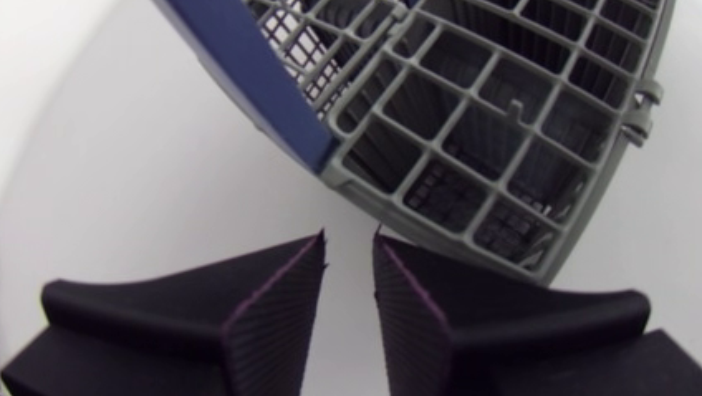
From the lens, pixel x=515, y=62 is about 3.5 in away.
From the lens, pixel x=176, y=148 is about 11.7 in away.
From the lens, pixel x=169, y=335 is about 1.5 in away.
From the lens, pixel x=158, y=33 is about 14.2 in away.
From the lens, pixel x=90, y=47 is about 17.0 in away.
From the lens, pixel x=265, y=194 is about 9.9 in away.
